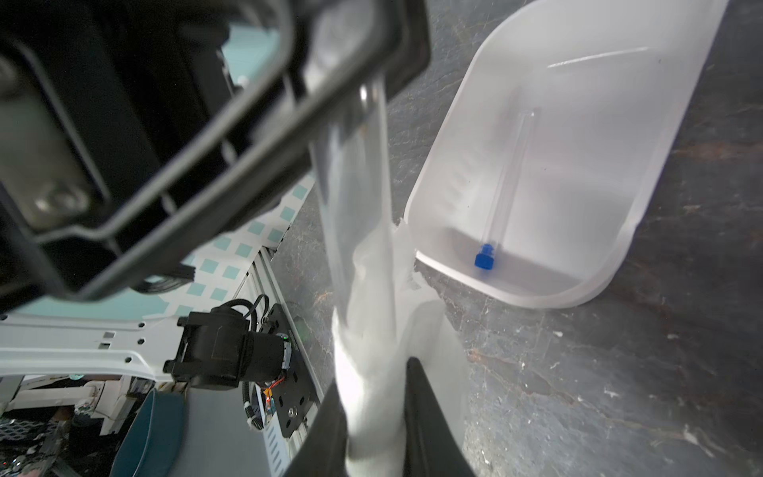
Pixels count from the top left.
Which way is the white tray @ (537, 303) from the fingertips, left or right, and how far?
(A) right: 9.6 cm
(B) left: 9.6 cm
A
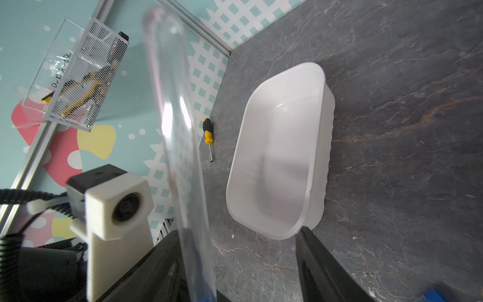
Which way is the empty white tray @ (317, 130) from the fingertips, left or right, and how far?
(A) left: 9.8 cm
(B) right: 9.8 cm
B
